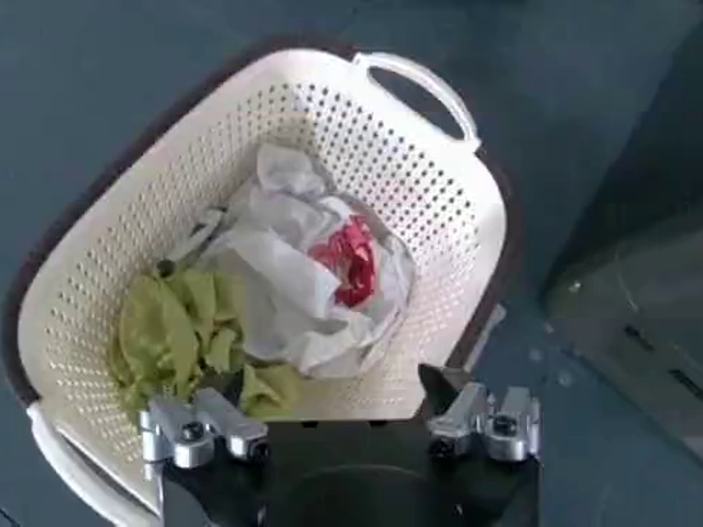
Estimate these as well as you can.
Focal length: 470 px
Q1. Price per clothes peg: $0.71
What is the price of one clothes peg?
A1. One clothes peg costs $0.71.

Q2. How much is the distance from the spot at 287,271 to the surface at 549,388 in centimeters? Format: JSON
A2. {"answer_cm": 40.3}

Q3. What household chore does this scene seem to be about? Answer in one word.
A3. Laundry

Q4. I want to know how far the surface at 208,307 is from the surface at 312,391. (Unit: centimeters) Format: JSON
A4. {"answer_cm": 14.6}

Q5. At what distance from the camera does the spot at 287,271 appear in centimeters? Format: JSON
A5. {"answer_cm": 51.1}

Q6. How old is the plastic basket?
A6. I can't tell the basket's age from the photo.

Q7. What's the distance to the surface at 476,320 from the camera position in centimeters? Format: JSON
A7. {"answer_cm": 42.4}

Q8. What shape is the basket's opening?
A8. The basket's opening is a rectangle with rounded corners.

